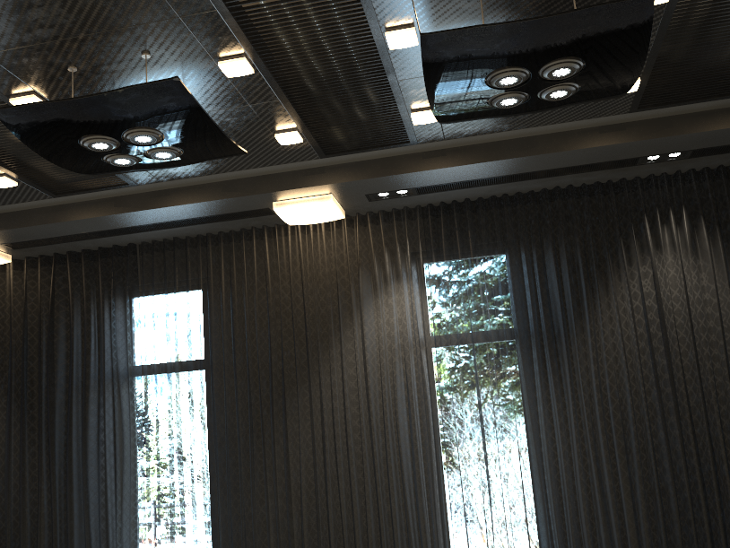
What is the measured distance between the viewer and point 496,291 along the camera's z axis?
663 cm

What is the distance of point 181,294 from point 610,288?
12.0 ft

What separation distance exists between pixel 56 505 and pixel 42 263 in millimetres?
2217

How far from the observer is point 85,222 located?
21.8ft

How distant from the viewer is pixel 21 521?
6.84 metres

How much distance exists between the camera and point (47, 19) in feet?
12.8

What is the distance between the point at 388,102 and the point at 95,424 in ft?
13.0

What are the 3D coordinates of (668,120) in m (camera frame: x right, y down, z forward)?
(2.18, -1.10, 5.84)

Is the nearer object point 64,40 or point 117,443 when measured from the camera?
point 64,40

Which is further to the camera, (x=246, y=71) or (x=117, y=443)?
(x=117, y=443)

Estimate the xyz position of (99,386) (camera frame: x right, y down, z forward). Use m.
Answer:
(-2.41, 1.02, 7.12)

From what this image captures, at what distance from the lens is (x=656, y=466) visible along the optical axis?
6.02 meters

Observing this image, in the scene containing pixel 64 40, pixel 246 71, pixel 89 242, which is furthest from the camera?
pixel 89 242

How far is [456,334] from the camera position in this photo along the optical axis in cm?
654

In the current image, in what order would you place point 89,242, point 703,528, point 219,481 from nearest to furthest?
point 703,528 < point 219,481 < point 89,242

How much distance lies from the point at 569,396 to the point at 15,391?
488cm

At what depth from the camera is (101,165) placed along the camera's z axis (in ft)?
15.7

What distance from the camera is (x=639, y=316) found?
6.36m

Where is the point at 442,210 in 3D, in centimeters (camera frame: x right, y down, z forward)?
(65, -54, 675)

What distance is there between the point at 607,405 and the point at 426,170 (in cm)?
234

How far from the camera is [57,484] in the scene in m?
6.89

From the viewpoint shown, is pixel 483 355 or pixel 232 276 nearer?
pixel 483 355

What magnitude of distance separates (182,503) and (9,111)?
147 inches
